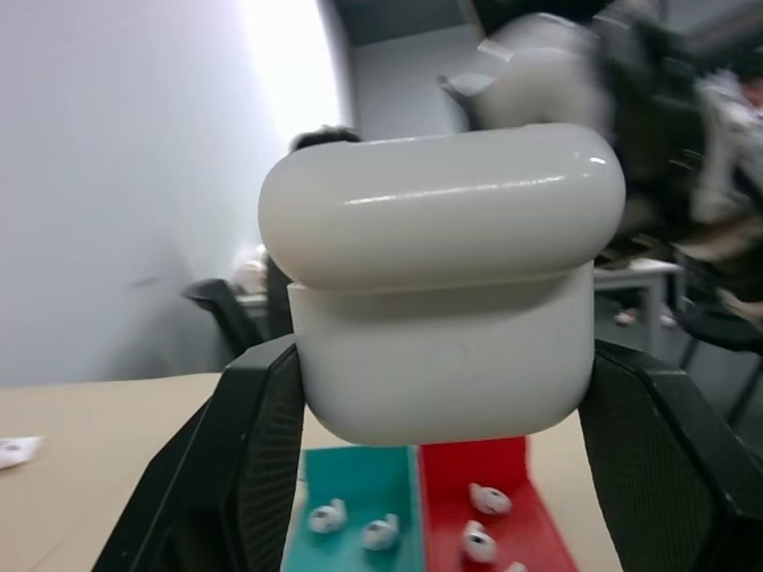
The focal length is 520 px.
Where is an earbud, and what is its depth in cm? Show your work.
Position in the image: (328, 519)
Edge pixels: (310, 516), (345, 516)
Span in pixels = 345 - 310 = 35 px
Actual span ~ 2.4 cm
Depth = focal length * actual span / span in pixels = 520 * 2.4 / 35 = 35.7 cm
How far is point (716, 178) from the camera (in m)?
0.155
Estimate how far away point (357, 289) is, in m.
0.080
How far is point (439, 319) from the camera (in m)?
0.084
